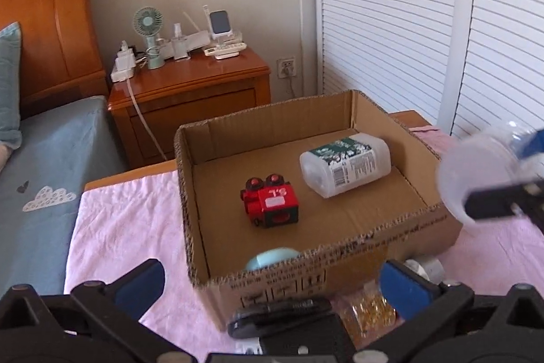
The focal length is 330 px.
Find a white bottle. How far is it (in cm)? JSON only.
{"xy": [339, 166], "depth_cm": 33.2}
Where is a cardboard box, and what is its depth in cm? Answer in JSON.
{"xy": [411, 231], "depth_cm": 25.5}
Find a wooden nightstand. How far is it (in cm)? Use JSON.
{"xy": [178, 93], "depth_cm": 87.7}
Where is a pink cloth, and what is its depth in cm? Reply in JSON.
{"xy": [128, 223], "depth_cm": 37.9}
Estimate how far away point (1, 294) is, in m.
0.379
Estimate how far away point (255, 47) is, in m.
1.275
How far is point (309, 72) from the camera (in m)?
1.399
